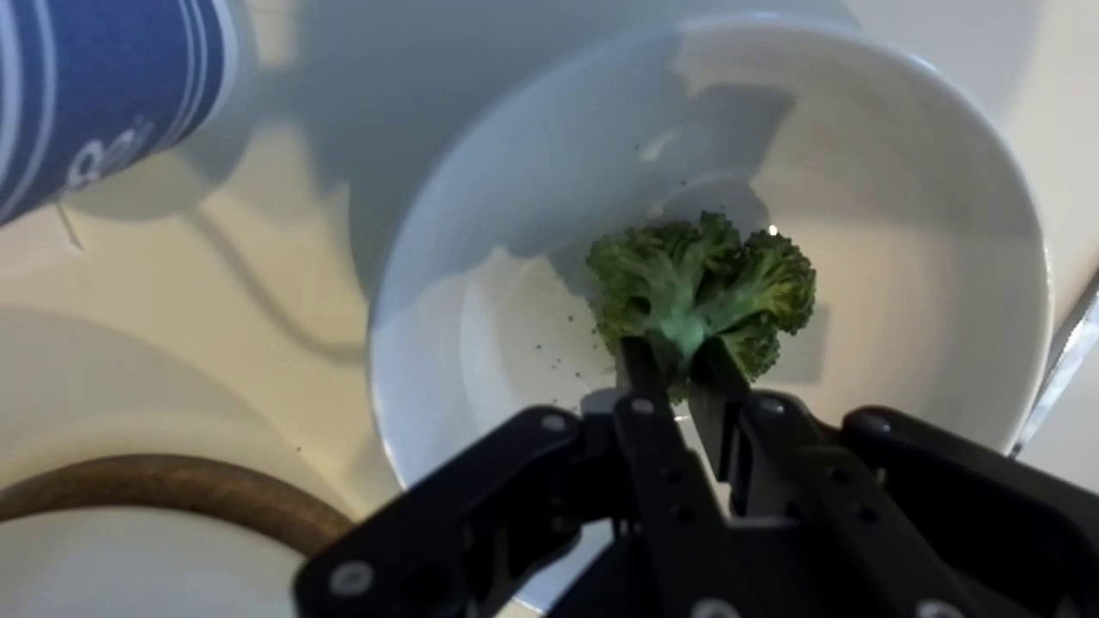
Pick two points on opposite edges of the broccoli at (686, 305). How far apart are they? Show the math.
Real size ~ 6.4 cm
Edges: (598, 331), (814, 268)
Size in pixels = sqrt((814 - 598)**2 + (331 - 268)**2) = 225 px
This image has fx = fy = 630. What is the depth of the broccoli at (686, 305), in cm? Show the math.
Depth = focal length * real size / size in pixels = 630 * 6.4 / 225 = 17.9 cm
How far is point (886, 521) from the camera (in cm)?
8.7
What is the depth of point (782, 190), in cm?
19.5
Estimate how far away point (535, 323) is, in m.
0.206
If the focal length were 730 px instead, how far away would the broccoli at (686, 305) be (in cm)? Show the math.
Depth = focal length * real size / size in pixels = 730 * 6.4 / 225 = 20.8 cm
